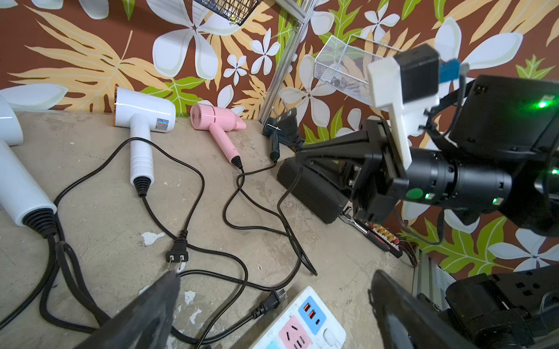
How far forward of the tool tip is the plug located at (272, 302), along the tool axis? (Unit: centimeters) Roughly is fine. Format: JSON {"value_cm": 10}
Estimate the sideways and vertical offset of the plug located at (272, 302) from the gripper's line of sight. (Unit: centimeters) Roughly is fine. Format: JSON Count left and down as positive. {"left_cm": 1, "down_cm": 18}
